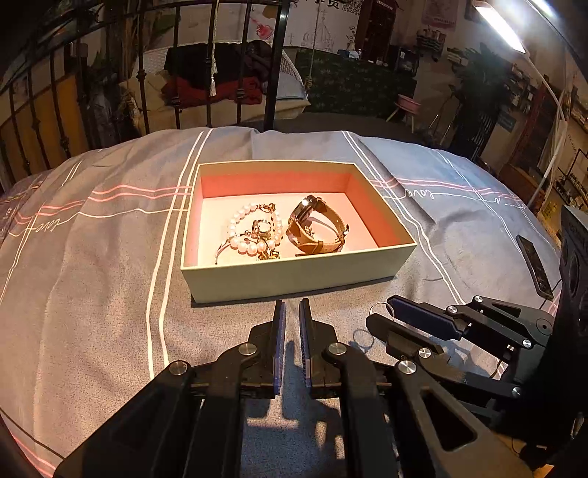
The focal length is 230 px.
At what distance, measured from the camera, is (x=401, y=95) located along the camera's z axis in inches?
85.34

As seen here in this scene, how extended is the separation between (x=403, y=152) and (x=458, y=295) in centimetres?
37.3

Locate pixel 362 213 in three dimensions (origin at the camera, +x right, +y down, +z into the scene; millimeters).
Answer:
(86, -43, 272)

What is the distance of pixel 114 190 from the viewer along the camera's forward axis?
0.23 metres

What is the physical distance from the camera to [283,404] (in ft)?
0.41

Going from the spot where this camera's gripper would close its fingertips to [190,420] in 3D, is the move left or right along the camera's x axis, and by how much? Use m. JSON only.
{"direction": "left", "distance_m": 0.033}

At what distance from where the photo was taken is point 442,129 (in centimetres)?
211.0

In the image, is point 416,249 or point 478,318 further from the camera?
point 416,249

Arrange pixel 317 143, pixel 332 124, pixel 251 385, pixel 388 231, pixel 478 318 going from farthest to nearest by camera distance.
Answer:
pixel 332 124, pixel 317 143, pixel 388 231, pixel 478 318, pixel 251 385

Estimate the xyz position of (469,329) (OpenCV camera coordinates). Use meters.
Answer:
(0.112, 0.052, 0.105)

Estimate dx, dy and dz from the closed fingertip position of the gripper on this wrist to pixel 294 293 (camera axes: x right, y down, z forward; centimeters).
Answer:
(0.1, 0.5, 6.1)

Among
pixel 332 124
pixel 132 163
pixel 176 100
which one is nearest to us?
pixel 132 163

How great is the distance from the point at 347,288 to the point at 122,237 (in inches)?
9.39

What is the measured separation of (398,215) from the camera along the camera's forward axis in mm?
292

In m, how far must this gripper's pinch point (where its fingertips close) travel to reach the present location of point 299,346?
0.05

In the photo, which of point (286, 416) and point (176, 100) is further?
point (176, 100)

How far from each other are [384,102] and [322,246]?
2.99m

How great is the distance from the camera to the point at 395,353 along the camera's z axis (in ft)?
0.35

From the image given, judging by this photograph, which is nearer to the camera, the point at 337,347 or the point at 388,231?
the point at 337,347

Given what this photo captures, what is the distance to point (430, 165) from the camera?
43.2cm

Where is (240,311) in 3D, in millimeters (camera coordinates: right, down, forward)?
(-42, 51, 172)

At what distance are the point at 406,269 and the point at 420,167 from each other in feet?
1.02

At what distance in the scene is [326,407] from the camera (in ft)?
0.42

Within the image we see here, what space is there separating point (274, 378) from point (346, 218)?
23.1cm

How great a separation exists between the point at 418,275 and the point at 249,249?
0.18 metres

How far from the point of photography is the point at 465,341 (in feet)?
0.54

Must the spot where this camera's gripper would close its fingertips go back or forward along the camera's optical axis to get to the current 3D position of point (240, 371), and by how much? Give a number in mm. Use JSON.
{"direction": "back", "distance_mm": 62}
